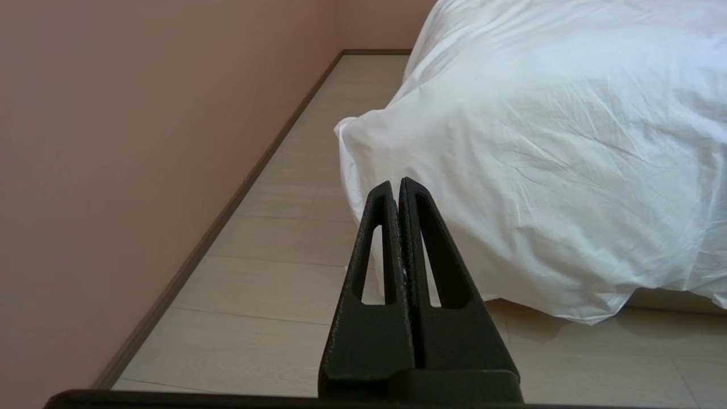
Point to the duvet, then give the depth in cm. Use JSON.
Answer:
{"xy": [545, 142], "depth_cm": 61.1}

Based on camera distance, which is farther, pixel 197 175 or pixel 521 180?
pixel 197 175

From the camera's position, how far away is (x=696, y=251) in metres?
0.61

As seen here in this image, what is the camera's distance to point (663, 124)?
1.847ft

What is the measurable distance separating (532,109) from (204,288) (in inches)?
35.95

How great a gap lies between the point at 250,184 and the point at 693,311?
1378mm

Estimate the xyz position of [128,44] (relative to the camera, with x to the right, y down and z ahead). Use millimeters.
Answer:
(-519, -360, 802)

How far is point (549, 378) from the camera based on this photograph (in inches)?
30.70

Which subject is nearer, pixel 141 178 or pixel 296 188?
pixel 141 178

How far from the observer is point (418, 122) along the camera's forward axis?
25.53 inches

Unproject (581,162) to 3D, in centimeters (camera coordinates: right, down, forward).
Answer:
(35.2, -7.6, 60.1)

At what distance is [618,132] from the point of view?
58.1cm

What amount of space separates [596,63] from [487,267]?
0.40 m

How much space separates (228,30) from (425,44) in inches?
26.53

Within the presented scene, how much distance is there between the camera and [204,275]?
3.469 feet

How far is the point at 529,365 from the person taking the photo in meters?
0.80

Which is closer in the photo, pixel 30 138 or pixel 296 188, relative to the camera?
pixel 30 138

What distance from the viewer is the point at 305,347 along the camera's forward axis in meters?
0.87
